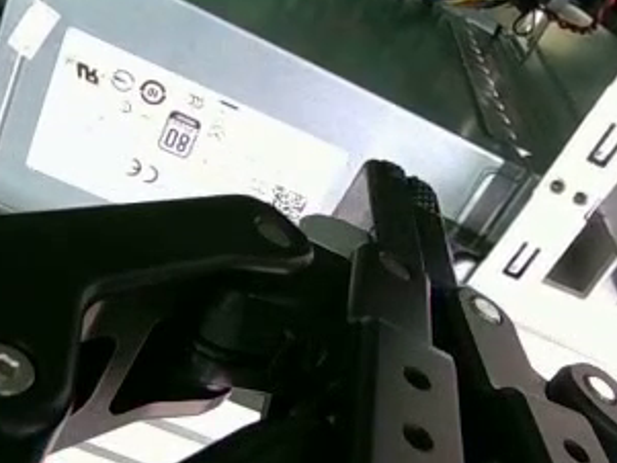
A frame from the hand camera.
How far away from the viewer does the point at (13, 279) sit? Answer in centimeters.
8.6 cm.

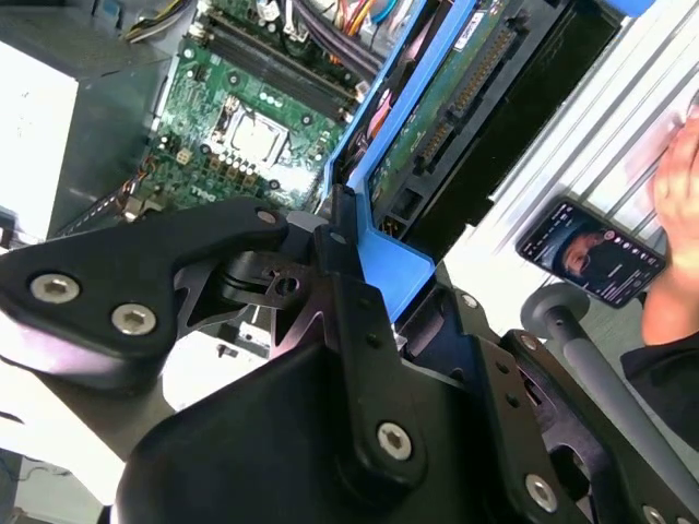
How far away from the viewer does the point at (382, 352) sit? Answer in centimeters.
8.1 cm.

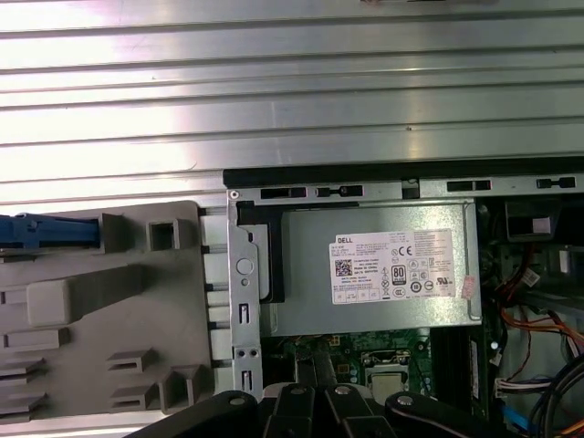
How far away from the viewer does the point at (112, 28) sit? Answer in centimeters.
38.2 cm.

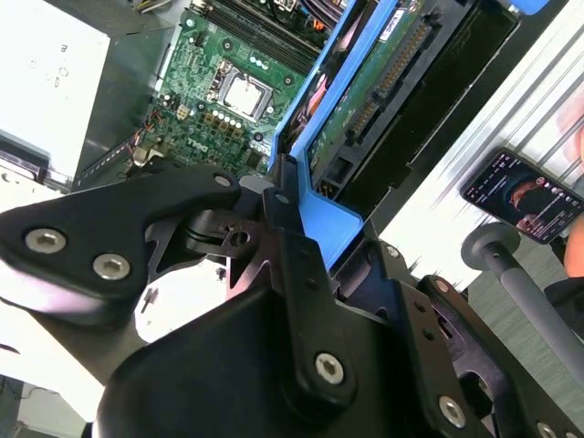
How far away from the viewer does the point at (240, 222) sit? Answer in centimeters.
10.7 cm.

